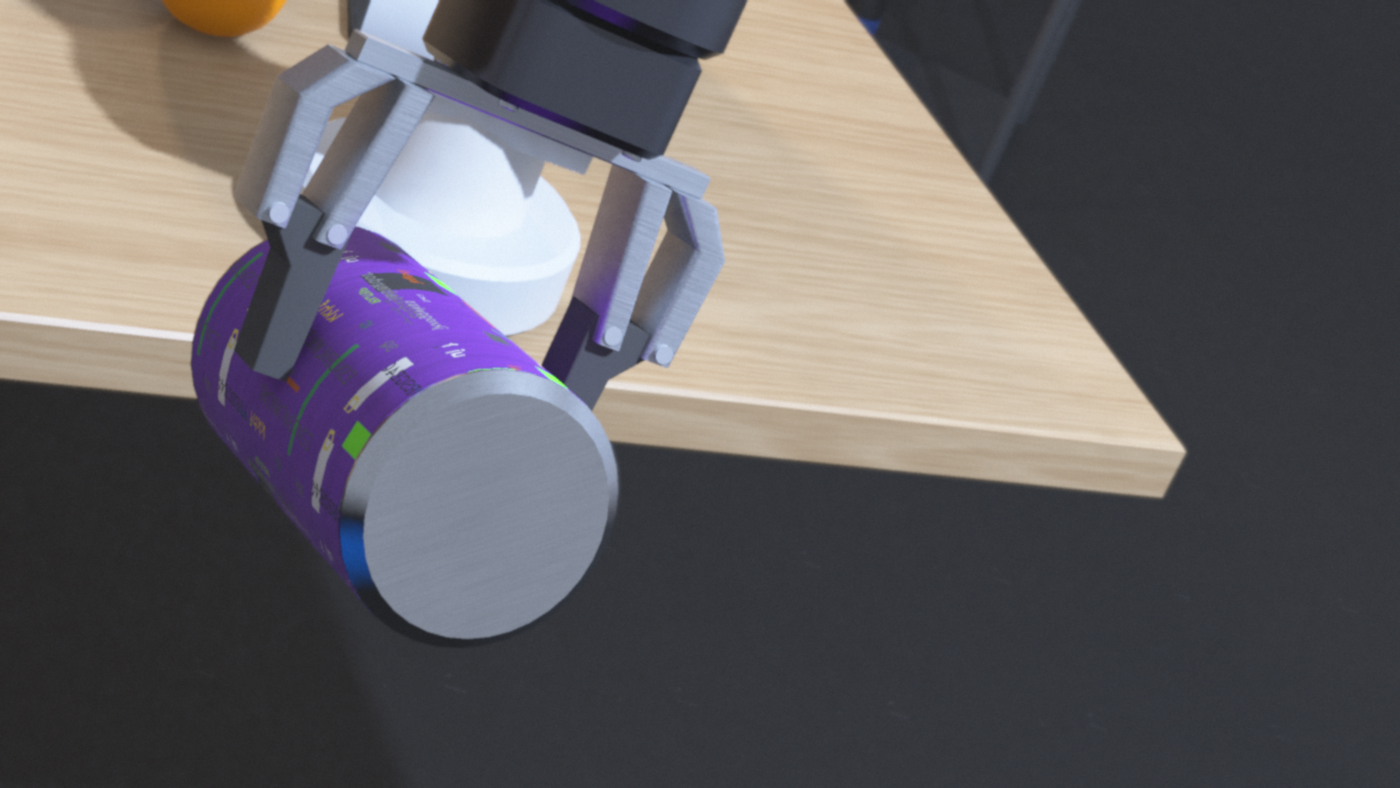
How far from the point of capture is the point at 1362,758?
98.01 inches

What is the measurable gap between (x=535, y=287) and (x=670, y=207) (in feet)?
1.73

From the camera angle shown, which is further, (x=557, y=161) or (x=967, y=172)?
(x=967, y=172)

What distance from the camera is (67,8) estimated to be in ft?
4.58

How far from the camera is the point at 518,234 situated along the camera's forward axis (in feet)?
4.25

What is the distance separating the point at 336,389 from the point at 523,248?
58.9 cm

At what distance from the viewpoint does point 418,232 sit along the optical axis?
126.4 cm

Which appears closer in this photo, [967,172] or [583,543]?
[583,543]

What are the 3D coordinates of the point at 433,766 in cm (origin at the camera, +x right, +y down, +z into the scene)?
(-17.5, 24.4, 205.4)

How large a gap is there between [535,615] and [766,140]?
865mm

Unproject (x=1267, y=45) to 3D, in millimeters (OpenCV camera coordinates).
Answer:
(695, -427, 3837)

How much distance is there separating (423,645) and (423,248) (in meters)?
0.94

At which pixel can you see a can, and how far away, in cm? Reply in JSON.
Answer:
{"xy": [415, 448], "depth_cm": 67.7}

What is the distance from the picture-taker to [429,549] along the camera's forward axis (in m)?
0.69

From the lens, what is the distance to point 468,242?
1272mm

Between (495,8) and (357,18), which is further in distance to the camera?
(357,18)

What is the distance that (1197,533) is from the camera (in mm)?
2708

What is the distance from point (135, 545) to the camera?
2.14 metres
